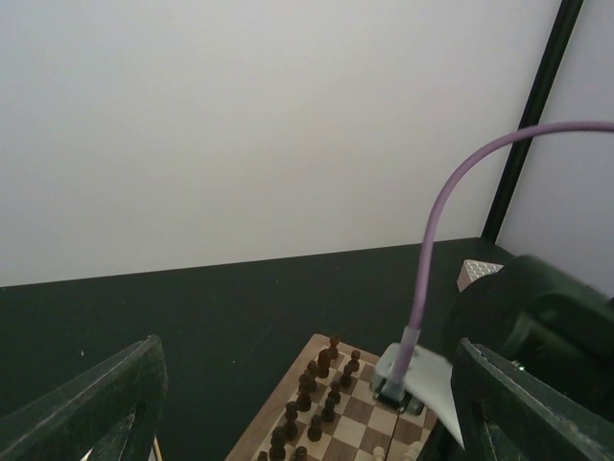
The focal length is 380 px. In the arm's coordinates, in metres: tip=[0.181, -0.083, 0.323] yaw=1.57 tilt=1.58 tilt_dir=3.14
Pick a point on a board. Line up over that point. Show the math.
Board: pixel (366, 424)
Spot straight below the gripper: below the image
Gap right in the image ≈ 0.096 m
Gap up in the image ≈ 0.218 m
Image right, in the arm's axes = (cos(yaw), sin(yaw)) = (cos(1.57), sin(1.57)) = (0.001, 1.000)
Image up, in the arm's axes = (-sin(yaw), cos(yaw)) = (-1.000, 0.001)
Move = gap right × image right + gap up × image up = 0.096 × (0.001, 1.000) + 0.218 × (-1.000, 0.001) = (-0.218, 0.096) m
Goal = tip + move = (0.181, -0.083) + (-0.218, 0.096) = (-0.037, 0.013) m
Distance to move = √((-0.218)² + 0.096²) = 0.238 m
Already lined up (within 0.02 m)? 0.238 ≥ 0.02, so no
